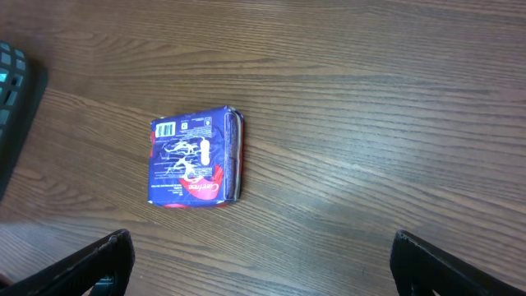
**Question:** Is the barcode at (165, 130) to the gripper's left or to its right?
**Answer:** left

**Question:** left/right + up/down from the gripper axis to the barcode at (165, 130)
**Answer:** left 0.130 metres; down 0.058 metres

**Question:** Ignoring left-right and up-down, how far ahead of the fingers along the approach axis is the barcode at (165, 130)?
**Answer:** 0.264 metres

